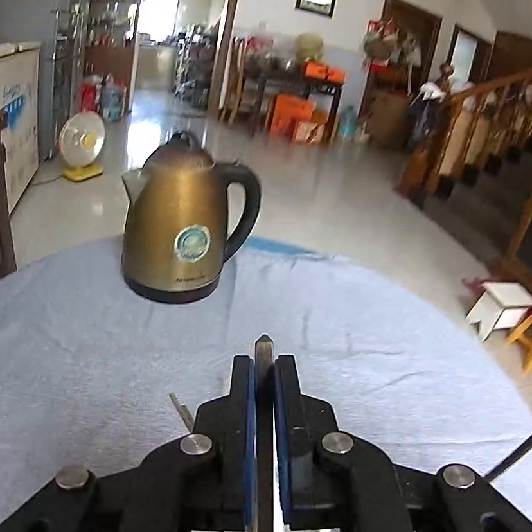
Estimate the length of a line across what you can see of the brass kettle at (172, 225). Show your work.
True span ≈ 22.9 cm
Opposite edges: (133, 290), (213, 160)
Apparent span = √((213 - 133)² + (290 - 160)²) = 153 px
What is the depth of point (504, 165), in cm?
297.9
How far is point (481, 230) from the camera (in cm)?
251.5
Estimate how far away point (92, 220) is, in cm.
196.7
